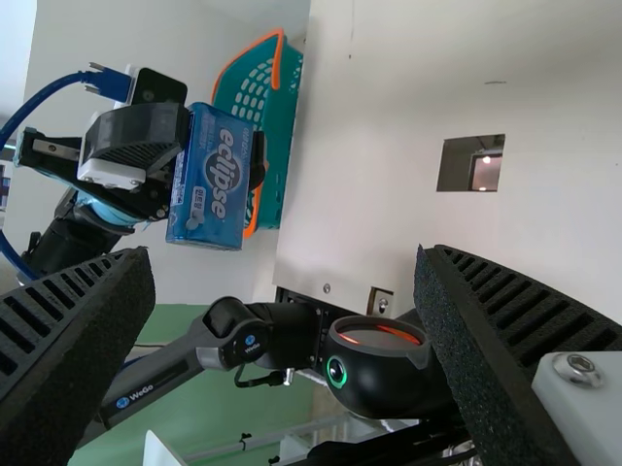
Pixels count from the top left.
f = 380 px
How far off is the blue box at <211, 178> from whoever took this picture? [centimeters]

The depth is 20.7 cm.

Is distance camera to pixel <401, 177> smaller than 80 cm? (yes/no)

Yes.

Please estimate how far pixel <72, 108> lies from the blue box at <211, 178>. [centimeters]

71.4 cm or so.

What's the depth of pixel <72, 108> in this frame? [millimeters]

Estimated at 745 mm.

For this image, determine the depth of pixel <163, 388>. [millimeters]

475 mm or so.

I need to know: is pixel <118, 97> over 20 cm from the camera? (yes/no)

Yes.

